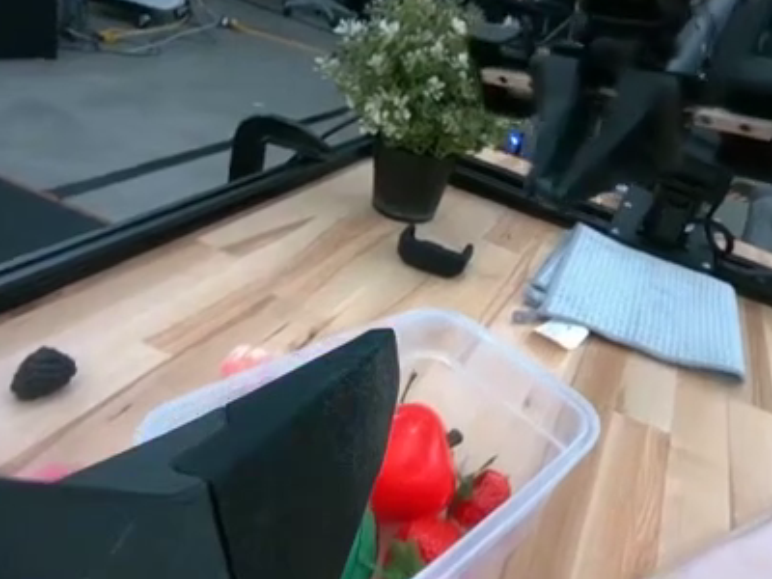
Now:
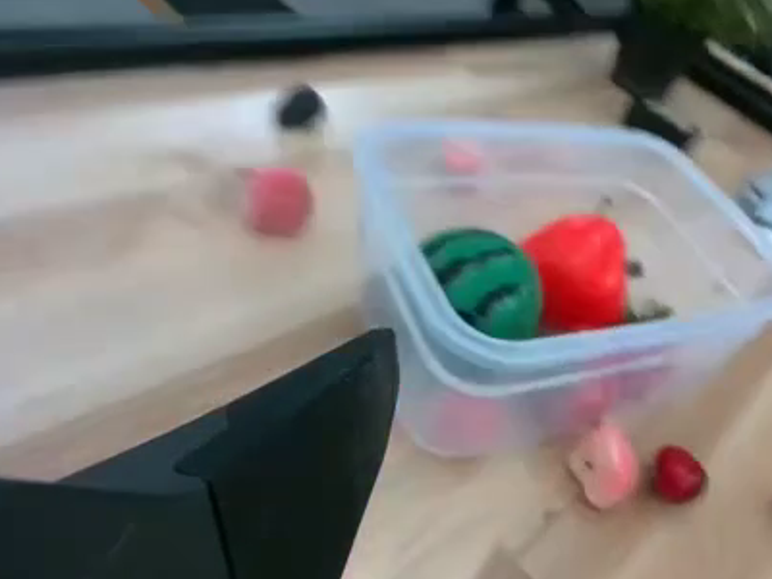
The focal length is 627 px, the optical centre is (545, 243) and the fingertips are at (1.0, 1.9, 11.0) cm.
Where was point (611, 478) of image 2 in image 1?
out of view
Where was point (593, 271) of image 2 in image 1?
[418, 462]
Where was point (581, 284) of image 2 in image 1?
[411, 481]
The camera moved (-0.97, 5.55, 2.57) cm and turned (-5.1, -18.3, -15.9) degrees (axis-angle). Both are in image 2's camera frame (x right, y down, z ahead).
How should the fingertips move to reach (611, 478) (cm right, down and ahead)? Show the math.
Same point in image 1: out of view, so can't triangulate
Estimated depth ≈ 24.3 cm
Right of the camera = (x - centre x) · depth / focal length = (611 - 545) · 24.3 / 627 = 2.6 cm
Down from the camera = (y - centre y) · depth / focal length = (478 - 243) · 24.3 / 627 = 9.1 cm
From the fingertips = (right, down, depth) - fingertips = (2.6, 9.1, 24.3) - (1.0, 1.9, 11.0) = (1.6, 7.2, 13.3) cm
Between the fingers? no
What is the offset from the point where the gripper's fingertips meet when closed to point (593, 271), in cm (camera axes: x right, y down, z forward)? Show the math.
Same point in image 1: (418, 462)
Lens distortion: small
Without the rotation = (418, 462) rotated by (5.1, 18.3, 15.9) degrees = (574, 383)
Parallax in y = 383 - 271 = 112 px
Pixels from centre = 383 - 243 = 140 px
Depth = (focal length · move down - pixels from centre · move ahead) / parallax = (627 · 5.55 - 140 · 2.57) / 112 = (3479.85 - 359.8) / 112 = 3120.05 / 112 = 27.9 cm
Right of the camera = (x - centre x) · depth / focal length = (593 - 545) · 27.9 / 627 = 2.1 cm
Down from the camera = (y - centre y) · depth / focal length = (271 - 243) · 27.9 / 627 = 1.2 cm
From the fingertips = (right, down, depth) - fingertips = (2.1, 1.2, 27.9) - (1.0, 1.9, 11.0) = (1.1, -0.7, 16.9) cm
Between the fingers? no
